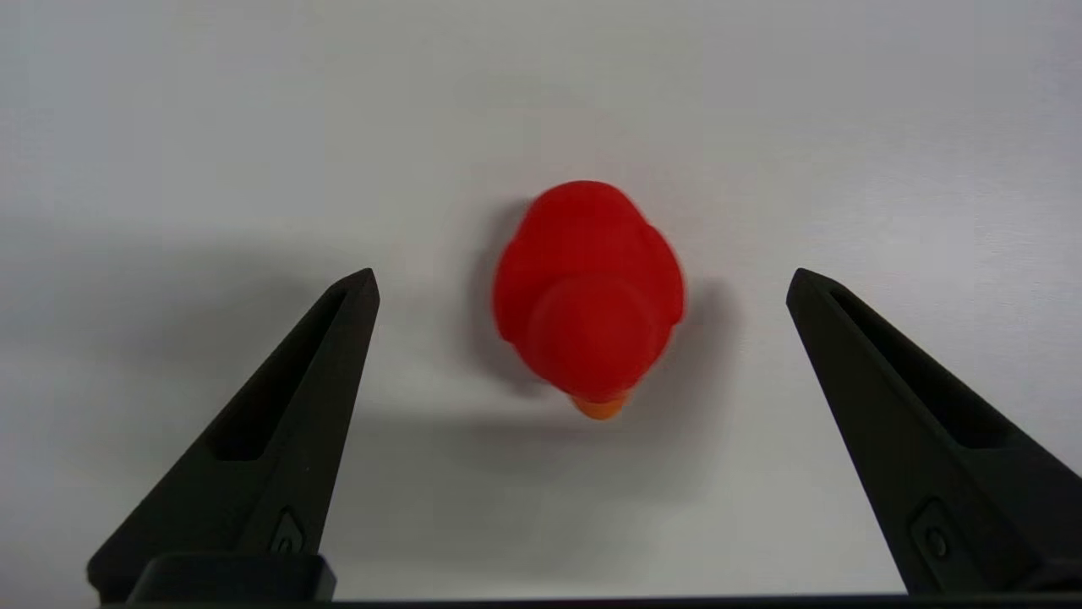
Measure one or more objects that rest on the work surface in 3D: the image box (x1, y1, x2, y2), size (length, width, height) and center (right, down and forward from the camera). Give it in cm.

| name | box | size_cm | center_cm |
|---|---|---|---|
| red rubber duck | [493, 181, 685, 420] | [4.3, 4.2, 4.0] | [1.1, -0.4, 13.0] |

